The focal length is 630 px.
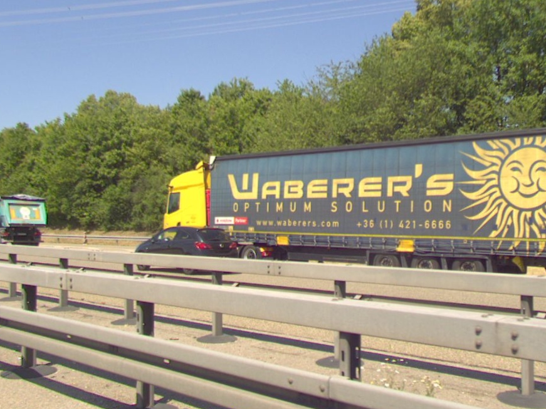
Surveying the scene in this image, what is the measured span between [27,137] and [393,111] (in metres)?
51.6

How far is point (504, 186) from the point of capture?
1541cm

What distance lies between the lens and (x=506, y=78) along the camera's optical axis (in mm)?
42533

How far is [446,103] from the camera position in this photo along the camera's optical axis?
3927cm

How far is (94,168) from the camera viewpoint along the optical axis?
203ft

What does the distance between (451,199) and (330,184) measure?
4.24m

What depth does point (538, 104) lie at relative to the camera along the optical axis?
1523 inches

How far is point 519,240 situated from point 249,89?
5327 centimetres

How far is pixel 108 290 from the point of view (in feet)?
33.5

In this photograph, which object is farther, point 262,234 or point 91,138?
point 91,138

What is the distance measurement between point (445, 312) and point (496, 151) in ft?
19.9

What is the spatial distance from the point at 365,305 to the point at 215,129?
1736 inches

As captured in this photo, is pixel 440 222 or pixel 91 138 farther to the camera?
pixel 91 138

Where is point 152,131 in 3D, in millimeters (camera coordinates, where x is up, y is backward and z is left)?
(6888, -61976, 11661)

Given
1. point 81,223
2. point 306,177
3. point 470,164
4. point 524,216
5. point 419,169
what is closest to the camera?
point 524,216

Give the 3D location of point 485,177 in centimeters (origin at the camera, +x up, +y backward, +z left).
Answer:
(68, -1584, -553)

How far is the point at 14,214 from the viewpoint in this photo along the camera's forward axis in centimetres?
3722

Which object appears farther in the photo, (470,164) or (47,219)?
(47,219)

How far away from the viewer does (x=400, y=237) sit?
687 inches

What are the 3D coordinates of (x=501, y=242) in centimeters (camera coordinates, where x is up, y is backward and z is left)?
(-93, -1550, -581)

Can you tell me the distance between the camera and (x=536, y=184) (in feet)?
48.7

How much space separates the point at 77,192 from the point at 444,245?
51.1m

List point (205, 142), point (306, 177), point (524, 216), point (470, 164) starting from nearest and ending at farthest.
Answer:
point (524, 216) → point (470, 164) → point (306, 177) → point (205, 142)
